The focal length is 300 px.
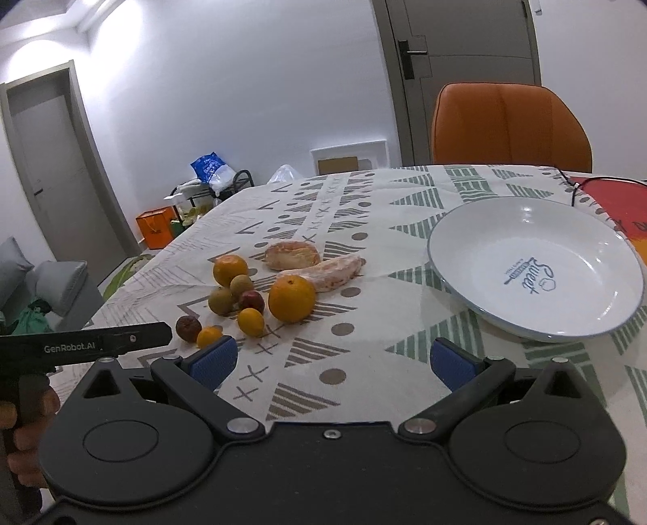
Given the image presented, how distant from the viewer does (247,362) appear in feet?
0.747

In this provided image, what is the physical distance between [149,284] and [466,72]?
1.694 metres

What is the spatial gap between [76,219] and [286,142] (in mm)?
1951

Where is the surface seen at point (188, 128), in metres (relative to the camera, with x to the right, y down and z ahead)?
(-1.032, -0.995, 1.822)

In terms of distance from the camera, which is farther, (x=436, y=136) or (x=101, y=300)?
(x=101, y=300)

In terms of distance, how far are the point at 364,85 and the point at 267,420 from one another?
66.96 inches

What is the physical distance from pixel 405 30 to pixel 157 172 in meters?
2.077

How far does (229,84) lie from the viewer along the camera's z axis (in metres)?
1.587

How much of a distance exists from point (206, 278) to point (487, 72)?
1.689 meters

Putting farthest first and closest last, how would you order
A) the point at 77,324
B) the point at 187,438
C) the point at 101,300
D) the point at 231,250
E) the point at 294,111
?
the point at 294,111, the point at 101,300, the point at 77,324, the point at 231,250, the point at 187,438

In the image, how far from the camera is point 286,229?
406 mm

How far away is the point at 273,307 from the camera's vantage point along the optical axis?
252 millimetres

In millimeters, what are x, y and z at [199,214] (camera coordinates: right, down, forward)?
(-968, -384, 2038)

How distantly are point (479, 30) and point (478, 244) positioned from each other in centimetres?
160.6

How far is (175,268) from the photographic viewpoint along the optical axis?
15.26 inches

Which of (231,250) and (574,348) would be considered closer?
(574,348)

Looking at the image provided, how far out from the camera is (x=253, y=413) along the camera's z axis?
0.185m

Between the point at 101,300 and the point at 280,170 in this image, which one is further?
the point at 280,170

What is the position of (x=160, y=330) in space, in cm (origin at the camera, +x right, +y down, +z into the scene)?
(-12.0, 4.5, 18.3)

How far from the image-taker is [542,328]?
0.182 m

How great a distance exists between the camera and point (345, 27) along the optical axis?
1263 millimetres

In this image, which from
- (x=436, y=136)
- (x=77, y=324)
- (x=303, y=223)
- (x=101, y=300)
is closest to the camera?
(x=303, y=223)

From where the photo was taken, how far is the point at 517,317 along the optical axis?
19.8 centimetres
